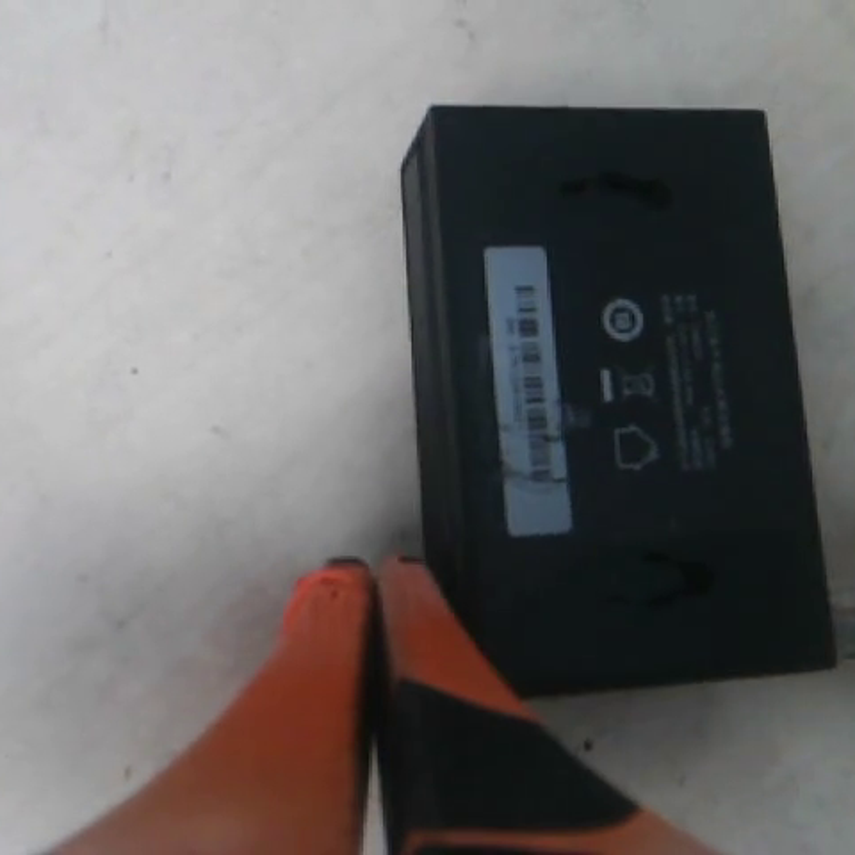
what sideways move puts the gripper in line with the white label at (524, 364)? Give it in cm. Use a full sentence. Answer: The lateral shift required before the jaws line up with the white label at (524, 364) is 2.0 cm right.
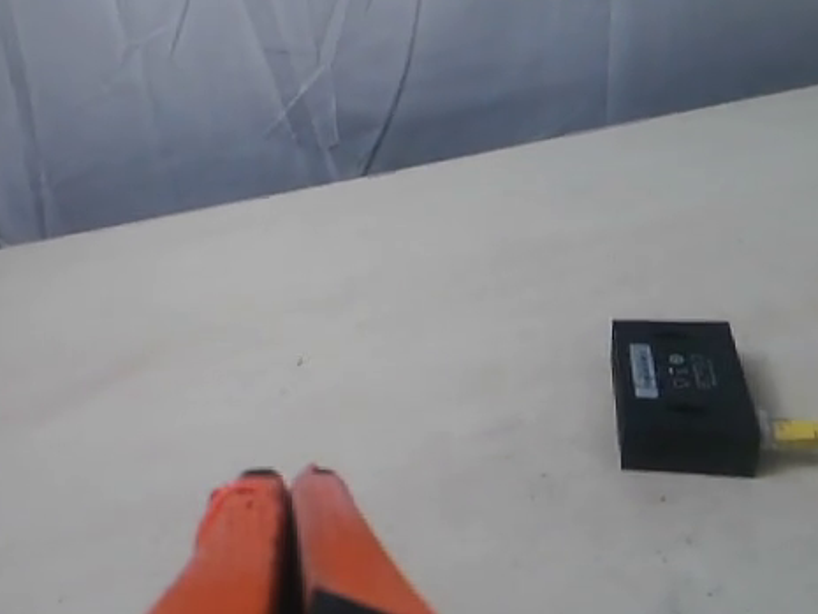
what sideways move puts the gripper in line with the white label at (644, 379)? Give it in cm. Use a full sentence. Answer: The lateral shift required before the jaws line up with the white label at (644, 379) is 16.5 cm right.
